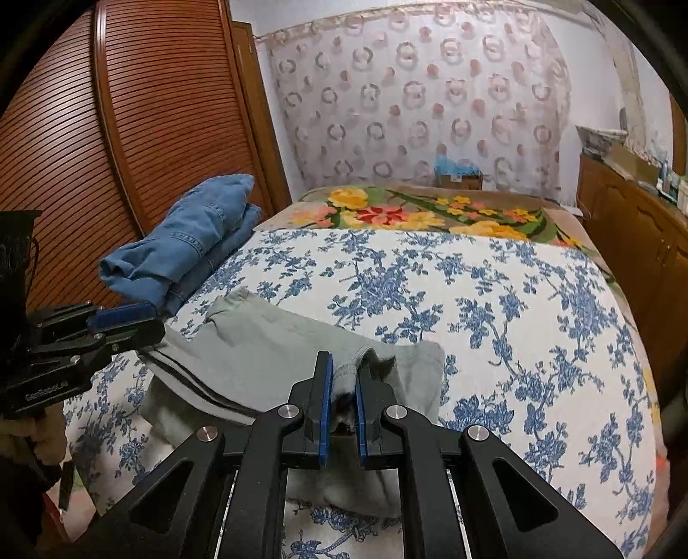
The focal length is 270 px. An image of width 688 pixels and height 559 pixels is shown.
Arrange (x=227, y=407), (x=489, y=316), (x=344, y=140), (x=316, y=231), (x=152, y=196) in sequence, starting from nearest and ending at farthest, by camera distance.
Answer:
(x=227, y=407)
(x=489, y=316)
(x=316, y=231)
(x=152, y=196)
(x=344, y=140)

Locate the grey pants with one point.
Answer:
(258, 344)

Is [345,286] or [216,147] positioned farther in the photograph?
[216,147]

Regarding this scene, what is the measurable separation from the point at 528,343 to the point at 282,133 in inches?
89.89

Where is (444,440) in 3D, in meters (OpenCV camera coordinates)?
(0.030, 0.044, 0.068)

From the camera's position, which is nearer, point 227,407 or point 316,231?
point 227,407

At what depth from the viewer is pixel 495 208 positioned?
100.2 centimetres

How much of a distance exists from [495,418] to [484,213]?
105.0 centimetres

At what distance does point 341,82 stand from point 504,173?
1.330 m

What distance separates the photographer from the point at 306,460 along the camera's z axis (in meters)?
0.066

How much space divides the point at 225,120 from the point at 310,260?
3.372 ft

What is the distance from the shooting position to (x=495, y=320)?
212 millimetres

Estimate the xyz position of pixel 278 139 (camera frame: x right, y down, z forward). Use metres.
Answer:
(-0.532, -1.254, 1.877)

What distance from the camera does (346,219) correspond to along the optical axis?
3.453 ft

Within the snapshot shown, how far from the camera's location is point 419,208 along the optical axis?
1073 mm

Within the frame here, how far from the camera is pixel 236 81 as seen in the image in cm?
87.0

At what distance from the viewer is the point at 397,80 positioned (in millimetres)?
1363

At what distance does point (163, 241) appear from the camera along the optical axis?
0.962 ft
